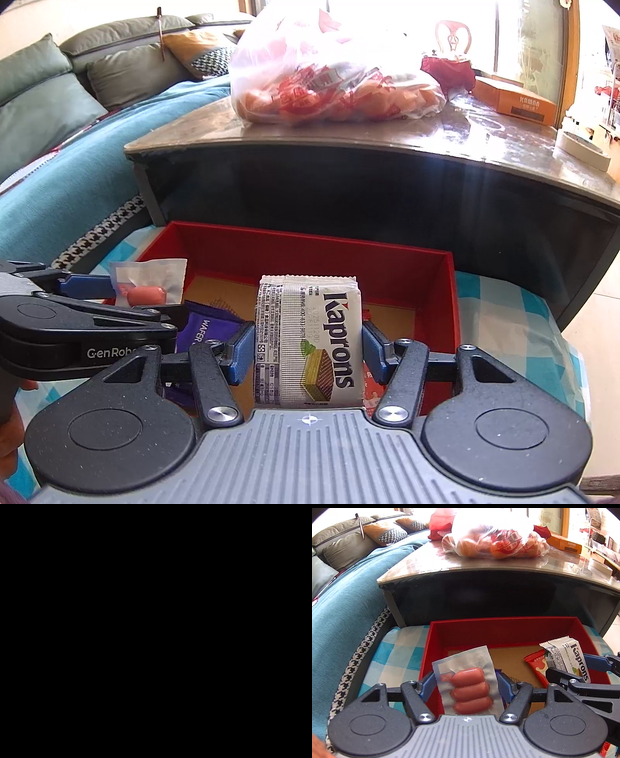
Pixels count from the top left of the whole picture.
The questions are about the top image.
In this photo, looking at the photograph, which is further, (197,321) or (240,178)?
(240,178)

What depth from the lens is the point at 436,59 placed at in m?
0.349

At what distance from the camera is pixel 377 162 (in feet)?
0.752

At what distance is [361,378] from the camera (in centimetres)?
12.1

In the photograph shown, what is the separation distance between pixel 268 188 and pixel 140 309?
7.63 inches

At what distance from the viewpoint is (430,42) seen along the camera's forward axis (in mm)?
2372

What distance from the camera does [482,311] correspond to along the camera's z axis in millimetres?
241

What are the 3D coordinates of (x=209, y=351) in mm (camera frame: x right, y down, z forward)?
(-32, 29, 87)

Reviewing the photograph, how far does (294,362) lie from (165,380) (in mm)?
59

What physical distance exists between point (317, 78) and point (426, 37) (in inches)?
135.23

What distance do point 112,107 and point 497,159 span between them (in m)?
1.192

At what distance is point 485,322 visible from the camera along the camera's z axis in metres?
0.232

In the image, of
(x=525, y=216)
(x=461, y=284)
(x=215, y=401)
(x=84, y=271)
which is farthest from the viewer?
(x=84, y=271)

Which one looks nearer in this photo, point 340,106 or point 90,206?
point 340,106

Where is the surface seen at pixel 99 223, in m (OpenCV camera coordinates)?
(-0.295, -0.055, 0.327)

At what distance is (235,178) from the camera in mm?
292

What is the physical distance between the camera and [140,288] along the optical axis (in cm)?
18.6
